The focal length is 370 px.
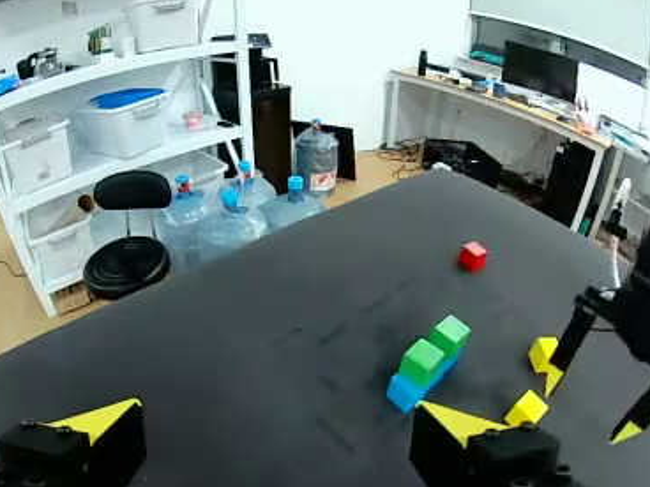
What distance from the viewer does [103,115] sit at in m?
1.189

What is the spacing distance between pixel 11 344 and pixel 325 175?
190.7 cm

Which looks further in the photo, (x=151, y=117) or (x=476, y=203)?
(x=151, y=117)

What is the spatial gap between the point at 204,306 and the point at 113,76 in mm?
1579

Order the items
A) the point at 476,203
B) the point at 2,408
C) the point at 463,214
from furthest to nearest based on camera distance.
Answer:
the point at 476,203, the point at 463,214, the point at 2,408

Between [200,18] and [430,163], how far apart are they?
185.9 centimetres

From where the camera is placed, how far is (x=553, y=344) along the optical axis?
376mm

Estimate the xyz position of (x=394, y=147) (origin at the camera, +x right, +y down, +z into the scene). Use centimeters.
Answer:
(59.7, -80.9, 302.9)

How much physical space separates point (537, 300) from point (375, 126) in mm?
2517

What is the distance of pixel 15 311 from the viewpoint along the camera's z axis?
129.4 cm

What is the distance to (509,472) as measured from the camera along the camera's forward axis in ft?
0.197

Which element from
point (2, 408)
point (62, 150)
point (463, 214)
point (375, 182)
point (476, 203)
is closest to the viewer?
point (2, 408)

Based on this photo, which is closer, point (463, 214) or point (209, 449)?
point (209, 449)

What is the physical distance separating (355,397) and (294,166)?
197.1cm

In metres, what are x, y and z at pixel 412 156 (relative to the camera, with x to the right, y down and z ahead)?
(0.722, -0.714, 2.930)

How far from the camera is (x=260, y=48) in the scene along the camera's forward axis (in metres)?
1.788

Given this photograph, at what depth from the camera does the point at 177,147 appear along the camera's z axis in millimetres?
1435

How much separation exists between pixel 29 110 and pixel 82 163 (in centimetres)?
44.6

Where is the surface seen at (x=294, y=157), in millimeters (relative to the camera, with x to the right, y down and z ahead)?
(-176, -512, 2174)

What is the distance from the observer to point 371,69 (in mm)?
2518

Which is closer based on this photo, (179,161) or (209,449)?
(209,449)

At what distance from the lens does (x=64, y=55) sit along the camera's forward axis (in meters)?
1.242

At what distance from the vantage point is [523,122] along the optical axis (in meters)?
2.753
